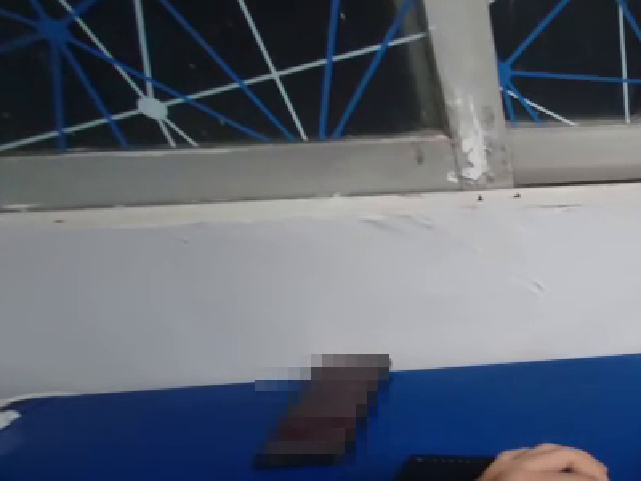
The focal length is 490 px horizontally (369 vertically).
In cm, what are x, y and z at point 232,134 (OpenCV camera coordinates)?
(-6.8, -12.8, 57.2)

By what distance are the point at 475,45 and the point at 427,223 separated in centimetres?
20.1

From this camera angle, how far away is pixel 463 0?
0.422 m

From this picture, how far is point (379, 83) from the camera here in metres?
0.501

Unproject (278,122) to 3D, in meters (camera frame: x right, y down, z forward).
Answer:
(-0.029, -0.141, 0.545)

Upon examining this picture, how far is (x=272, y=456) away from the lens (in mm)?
453

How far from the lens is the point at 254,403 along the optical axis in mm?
478

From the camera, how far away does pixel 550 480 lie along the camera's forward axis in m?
0.245

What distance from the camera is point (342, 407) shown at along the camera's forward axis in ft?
1.522

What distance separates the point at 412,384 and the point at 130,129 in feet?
1.376

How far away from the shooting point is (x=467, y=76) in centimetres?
44.7

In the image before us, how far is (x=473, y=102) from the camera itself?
457 mm

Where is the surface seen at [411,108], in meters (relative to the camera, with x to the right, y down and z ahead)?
(0.081, -0.163, 0.497)

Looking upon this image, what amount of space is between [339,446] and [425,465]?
8.5cm

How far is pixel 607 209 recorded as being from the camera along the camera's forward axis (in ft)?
1.300
